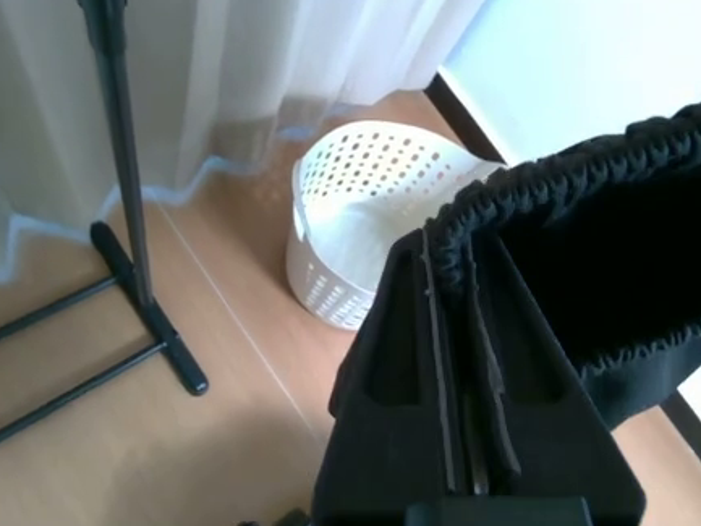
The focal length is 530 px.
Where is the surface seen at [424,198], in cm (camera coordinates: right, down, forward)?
(17.3, -15.0, 121.6)

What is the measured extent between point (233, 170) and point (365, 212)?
12.71 inches

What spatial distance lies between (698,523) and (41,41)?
1.641 metres

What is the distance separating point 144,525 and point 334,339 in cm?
48.2

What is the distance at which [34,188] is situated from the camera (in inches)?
37.75

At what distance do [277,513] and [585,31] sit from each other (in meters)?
1.154

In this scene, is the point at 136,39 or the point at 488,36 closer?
the point at 136,39

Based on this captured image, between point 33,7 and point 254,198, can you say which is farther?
point 254,198

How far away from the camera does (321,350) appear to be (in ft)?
3.769

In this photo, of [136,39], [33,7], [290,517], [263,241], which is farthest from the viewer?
[263,241]

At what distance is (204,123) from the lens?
1097mm

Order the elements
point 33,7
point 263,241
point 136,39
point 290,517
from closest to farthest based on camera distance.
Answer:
point 33,7, point 136,39, point 290,517, point 263,241

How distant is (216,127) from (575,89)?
0.797 metres

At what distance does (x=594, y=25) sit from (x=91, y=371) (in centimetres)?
121.1

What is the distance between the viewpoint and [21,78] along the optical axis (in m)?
0.693

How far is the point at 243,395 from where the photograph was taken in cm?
106.9

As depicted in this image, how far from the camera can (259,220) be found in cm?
125.0

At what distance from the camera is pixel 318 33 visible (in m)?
1.034

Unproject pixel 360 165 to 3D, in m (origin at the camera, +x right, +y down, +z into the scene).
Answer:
(0.024, -0.211, 1.161)

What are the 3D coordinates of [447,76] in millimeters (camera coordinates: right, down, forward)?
(273, -520, 1466)

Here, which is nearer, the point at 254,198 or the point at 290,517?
the point at 290,517

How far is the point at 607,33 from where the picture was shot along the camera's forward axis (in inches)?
41.63

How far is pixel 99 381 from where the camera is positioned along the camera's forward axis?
39.78 inches
